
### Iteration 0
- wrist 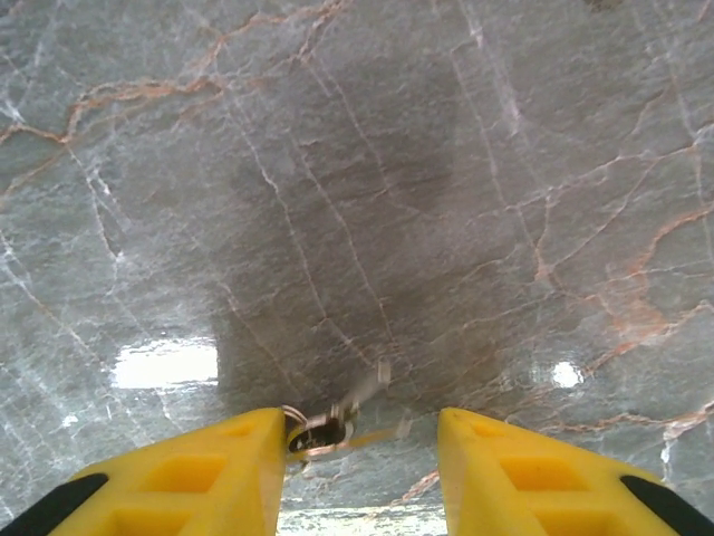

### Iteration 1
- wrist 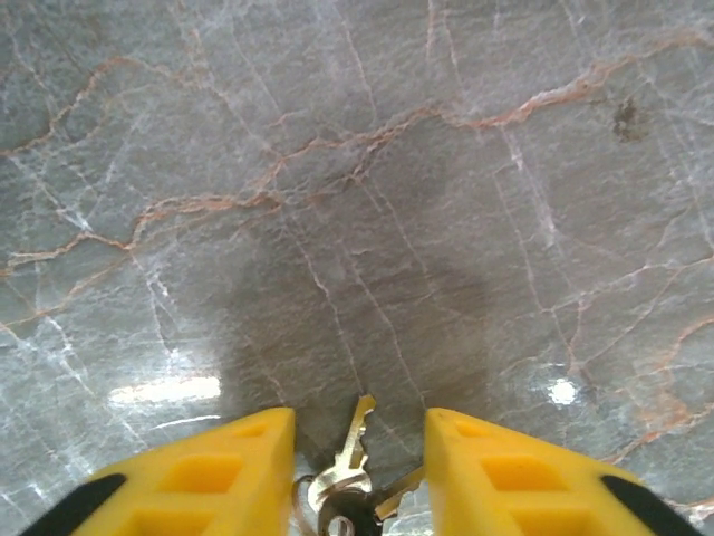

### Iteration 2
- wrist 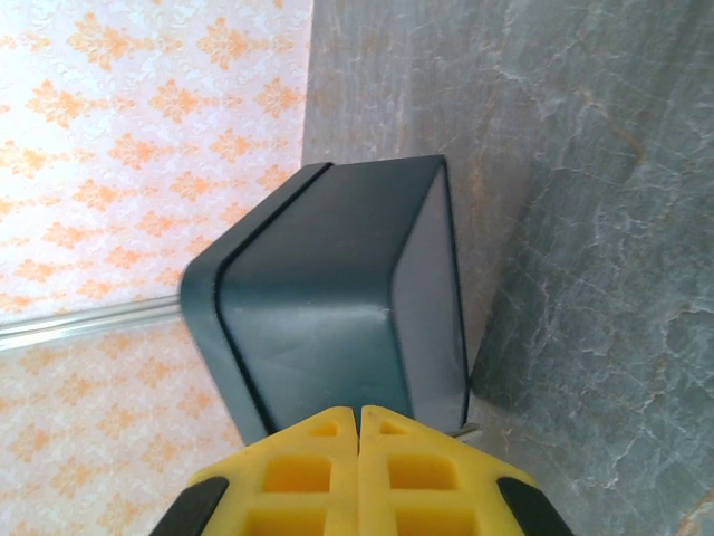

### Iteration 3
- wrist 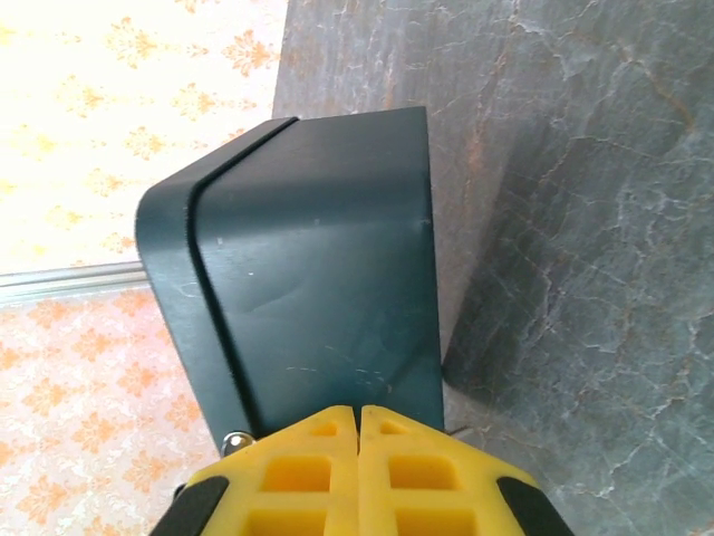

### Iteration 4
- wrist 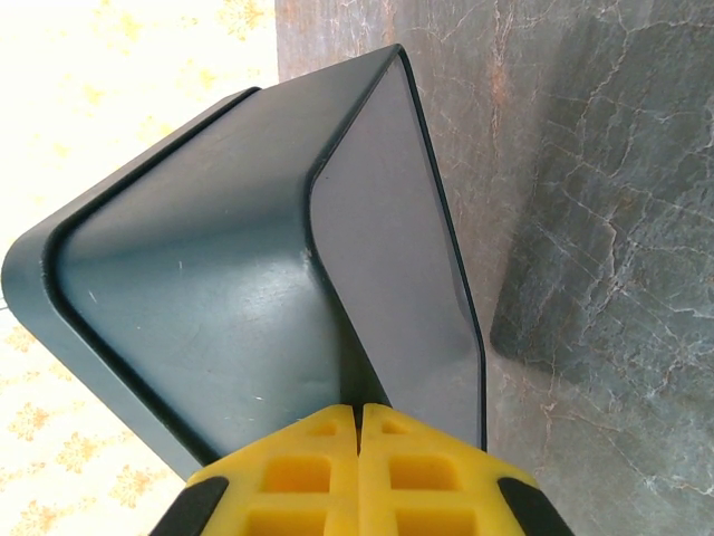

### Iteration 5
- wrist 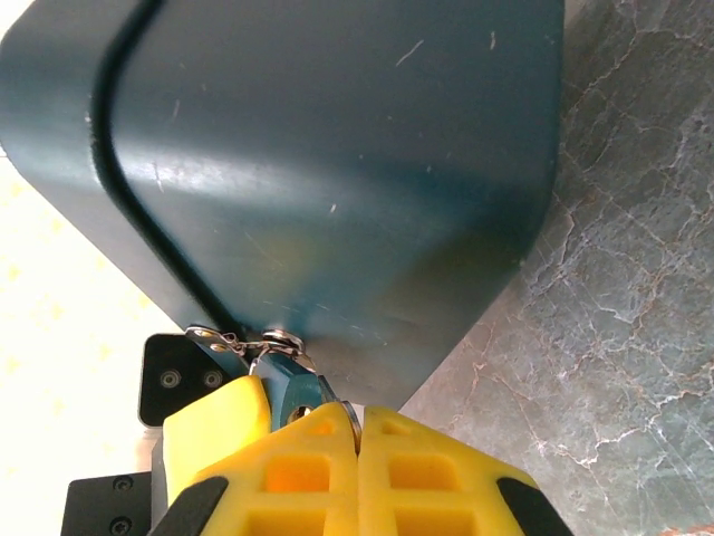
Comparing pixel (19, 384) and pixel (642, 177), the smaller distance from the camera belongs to pixel (642, 177).
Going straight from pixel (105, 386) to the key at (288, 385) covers 67cm.
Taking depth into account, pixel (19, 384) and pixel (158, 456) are 67cm apart.
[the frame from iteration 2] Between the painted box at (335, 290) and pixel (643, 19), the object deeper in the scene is pixel (643, 19).
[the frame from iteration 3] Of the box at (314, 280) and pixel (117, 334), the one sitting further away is pixel (117, 334).
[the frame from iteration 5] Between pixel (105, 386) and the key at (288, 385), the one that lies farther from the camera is pixel (105, 386).
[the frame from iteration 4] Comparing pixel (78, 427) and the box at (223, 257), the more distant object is pixel (78, 427).
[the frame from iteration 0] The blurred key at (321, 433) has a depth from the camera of 10cm.
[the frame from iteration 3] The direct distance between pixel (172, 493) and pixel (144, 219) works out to 68cm.
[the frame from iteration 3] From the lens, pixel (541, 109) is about 18cm away.
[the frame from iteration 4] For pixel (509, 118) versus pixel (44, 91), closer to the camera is pixel (509, 118).
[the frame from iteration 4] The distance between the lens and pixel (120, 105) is 51cm.
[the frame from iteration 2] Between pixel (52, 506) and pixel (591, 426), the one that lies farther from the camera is pixel (52, 506).
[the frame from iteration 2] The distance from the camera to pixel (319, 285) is 12cm.
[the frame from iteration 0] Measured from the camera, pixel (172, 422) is 10cm away.
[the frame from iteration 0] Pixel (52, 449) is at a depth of 10cm.
